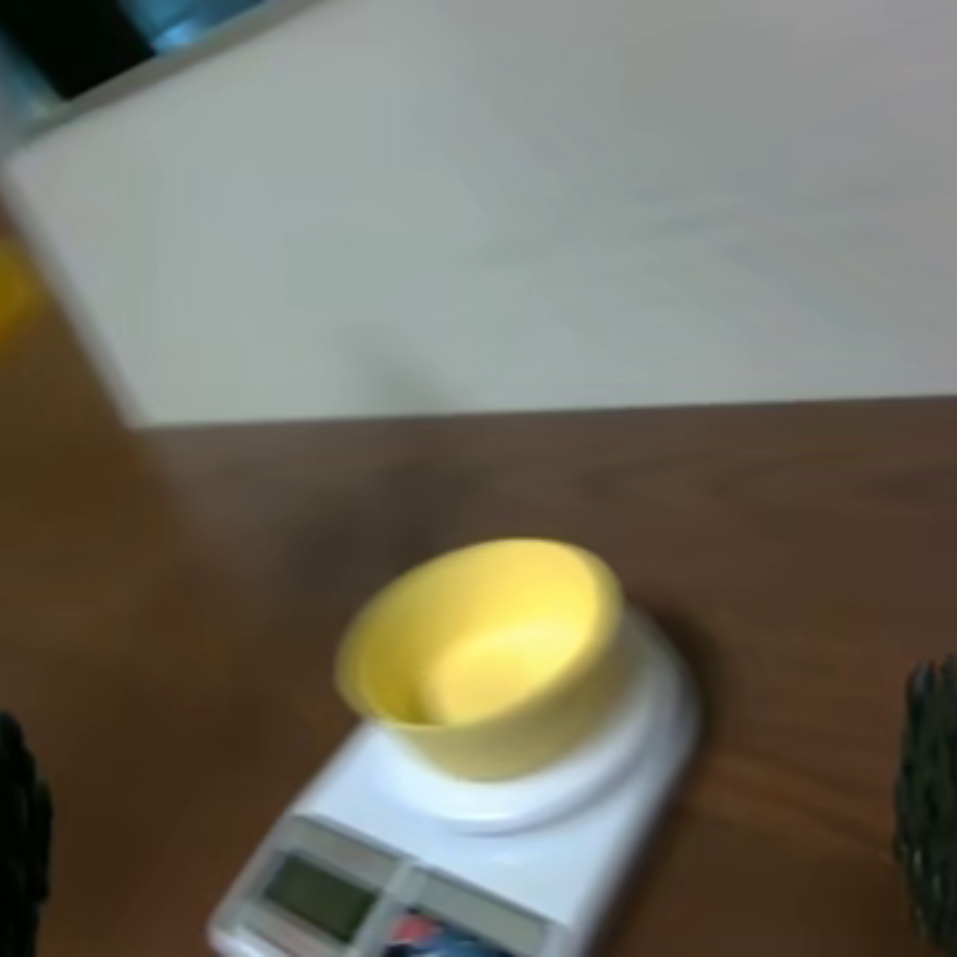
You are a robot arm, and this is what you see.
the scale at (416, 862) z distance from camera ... 36 centimetres
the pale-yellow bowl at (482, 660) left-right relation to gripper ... right
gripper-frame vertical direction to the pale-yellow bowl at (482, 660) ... down
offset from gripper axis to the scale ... left 1 centimetre and down 23 centimetres
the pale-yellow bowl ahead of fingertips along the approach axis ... 27 centimetres
